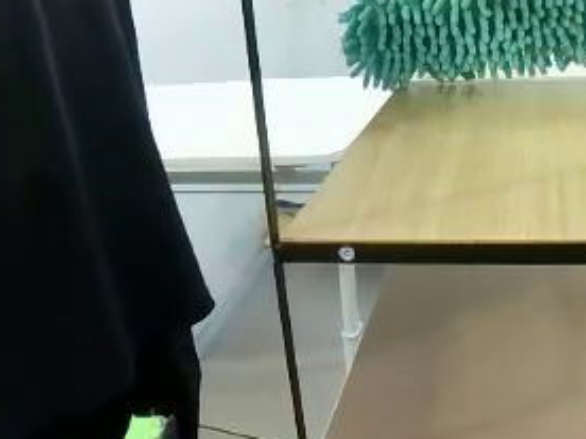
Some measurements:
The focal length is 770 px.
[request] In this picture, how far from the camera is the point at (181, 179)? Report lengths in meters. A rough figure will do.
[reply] about 1.26 meters
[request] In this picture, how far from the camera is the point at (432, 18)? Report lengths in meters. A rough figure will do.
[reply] about 0.65 meters
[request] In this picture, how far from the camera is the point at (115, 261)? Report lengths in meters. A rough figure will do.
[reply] about 0.61 meters
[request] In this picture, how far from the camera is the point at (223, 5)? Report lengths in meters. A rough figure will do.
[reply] about 2.75 meters
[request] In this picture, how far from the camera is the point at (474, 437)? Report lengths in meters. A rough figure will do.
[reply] about 0.47 meters
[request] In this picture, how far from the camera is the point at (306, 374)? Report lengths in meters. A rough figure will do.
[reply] about 2.15 meters
